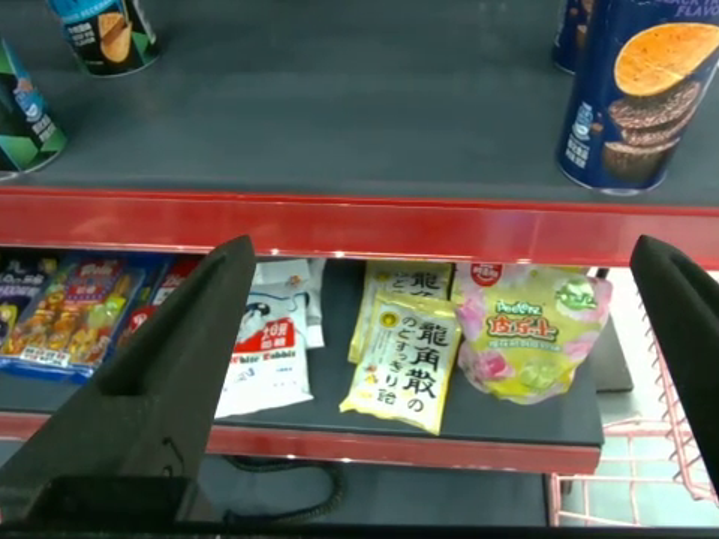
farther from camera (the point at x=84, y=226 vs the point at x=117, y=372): point at x=84, y=226
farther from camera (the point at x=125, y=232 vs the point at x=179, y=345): point at x=125, y=232
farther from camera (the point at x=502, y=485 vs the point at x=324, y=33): point at x=502, y=485
